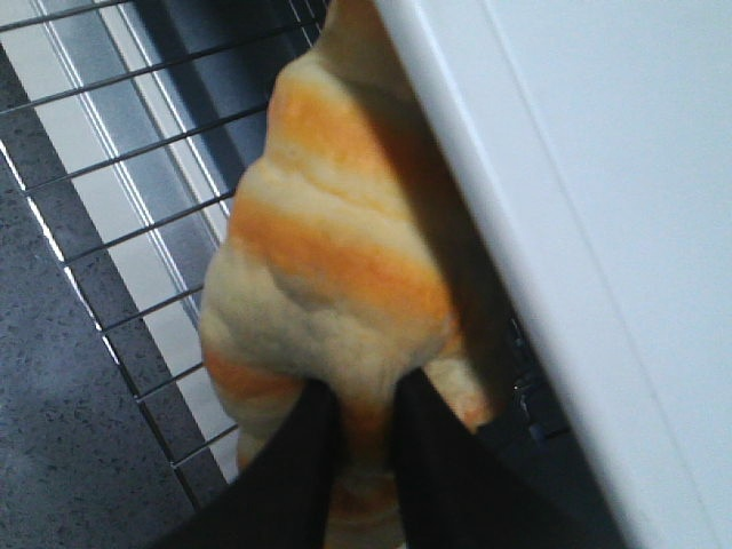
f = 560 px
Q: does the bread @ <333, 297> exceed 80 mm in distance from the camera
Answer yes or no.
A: yes
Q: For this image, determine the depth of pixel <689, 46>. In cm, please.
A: 12.1 cm
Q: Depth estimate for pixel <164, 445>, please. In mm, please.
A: 242 mm
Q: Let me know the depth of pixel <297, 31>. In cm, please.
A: 26.5 cm
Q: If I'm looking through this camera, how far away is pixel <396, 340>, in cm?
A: 10.4 cm
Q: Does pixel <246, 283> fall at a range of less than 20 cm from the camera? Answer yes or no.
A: yes
